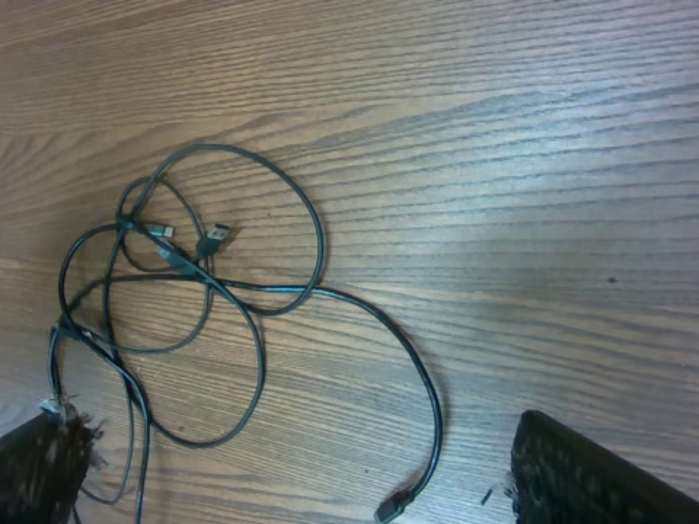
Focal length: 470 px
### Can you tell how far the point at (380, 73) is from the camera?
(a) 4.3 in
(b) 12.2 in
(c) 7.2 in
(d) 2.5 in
b

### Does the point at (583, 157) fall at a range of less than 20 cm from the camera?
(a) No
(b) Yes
a

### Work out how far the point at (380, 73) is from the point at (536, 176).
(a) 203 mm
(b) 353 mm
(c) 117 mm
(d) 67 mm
c

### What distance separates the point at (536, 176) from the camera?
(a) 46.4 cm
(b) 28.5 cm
b

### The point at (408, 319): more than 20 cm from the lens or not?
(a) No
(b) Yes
b

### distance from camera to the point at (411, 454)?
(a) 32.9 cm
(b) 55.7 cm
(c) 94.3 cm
a

